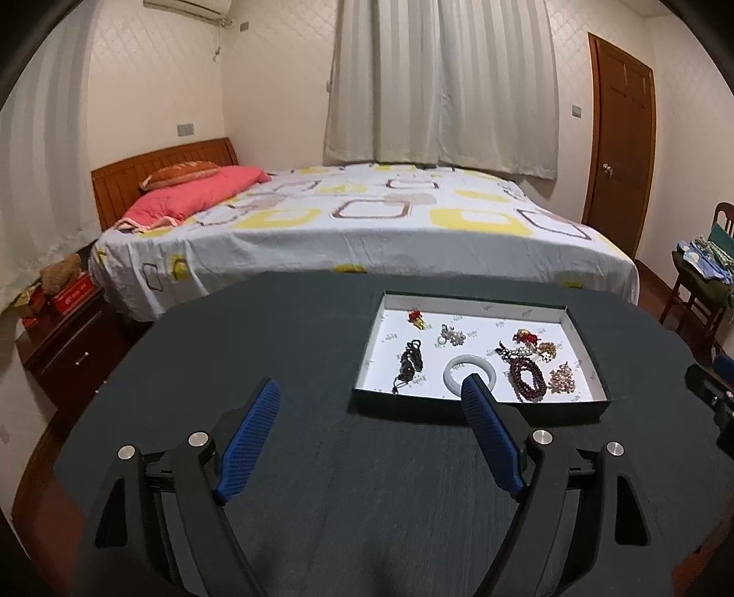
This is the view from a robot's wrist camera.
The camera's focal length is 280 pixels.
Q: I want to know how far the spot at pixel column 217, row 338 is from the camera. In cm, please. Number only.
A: 43.0
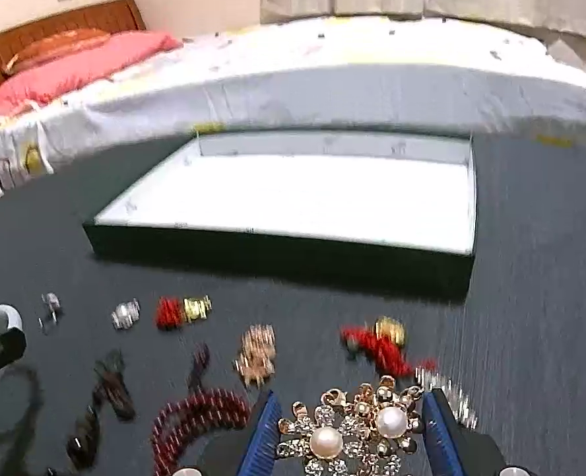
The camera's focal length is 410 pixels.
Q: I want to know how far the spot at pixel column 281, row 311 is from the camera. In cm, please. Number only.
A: 25.5
